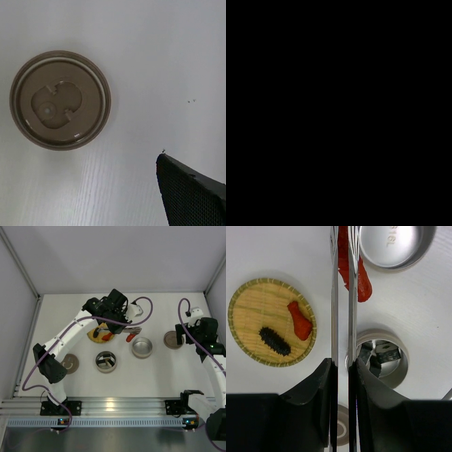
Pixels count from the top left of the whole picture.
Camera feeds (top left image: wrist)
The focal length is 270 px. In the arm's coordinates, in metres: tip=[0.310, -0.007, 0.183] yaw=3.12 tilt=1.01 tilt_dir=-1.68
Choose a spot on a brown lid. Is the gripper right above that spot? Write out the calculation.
Brown lid: at (60, 100)
Where the gripper would land: (56, 159)
Gap right in the picture ≈ 0.003 m
Gap up in the picture ≈ 0.069 m
Picture right, in the arm's axes = (cos(yaw), sin(yaw)) = (cos(3.12), sin(3.12)) = (-1.000, 0.022)
Picture up, in the arm's axes = (-sin(yaw), cos(yaw)) = (-0.022, -1.000)
Move = gap right × picture right + gap up × picture up = 0.003 × (-1.000, 0.022) + 0.069 × (-0.022, -1.000) = (-0.005, -0.069) m
Target = tip + move = (0.310, -0.007) + (-0.005, -0.069) = (0.305, -0.076) m
Distance to move = √((-0.005)² + (-0.069)²) = 0.069 m
Lined up (within 0.02 m)? 0.069 ≥ 0.02, so no
